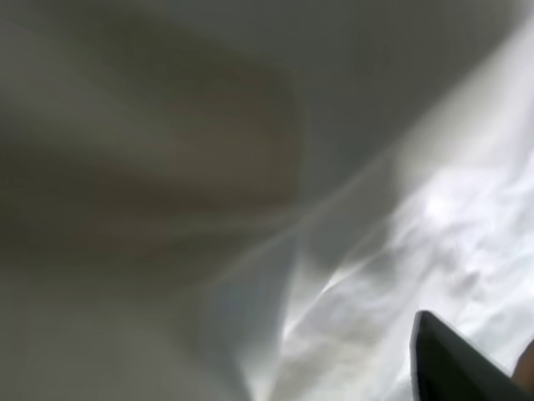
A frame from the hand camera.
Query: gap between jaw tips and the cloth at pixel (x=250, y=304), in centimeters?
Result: 1.7cm.
